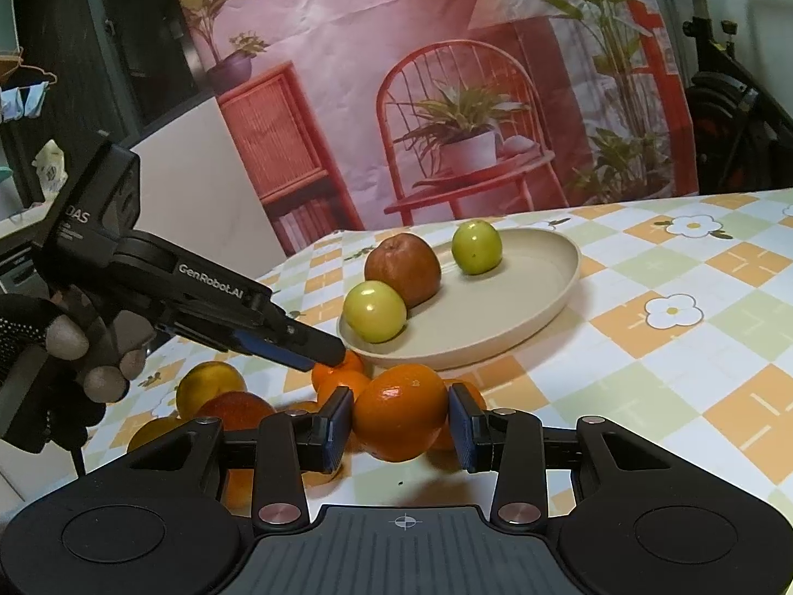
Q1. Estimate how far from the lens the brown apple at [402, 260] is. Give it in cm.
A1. 33.0 cm

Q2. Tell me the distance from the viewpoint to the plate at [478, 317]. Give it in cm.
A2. 29.8 cm

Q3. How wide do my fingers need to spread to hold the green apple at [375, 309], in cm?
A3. 4.9 cm

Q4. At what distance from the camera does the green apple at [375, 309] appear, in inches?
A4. 11.7 in

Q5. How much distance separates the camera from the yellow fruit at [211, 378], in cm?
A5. 26.3 cm

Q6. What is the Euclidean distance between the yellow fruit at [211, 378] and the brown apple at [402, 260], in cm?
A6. 17.4 cm

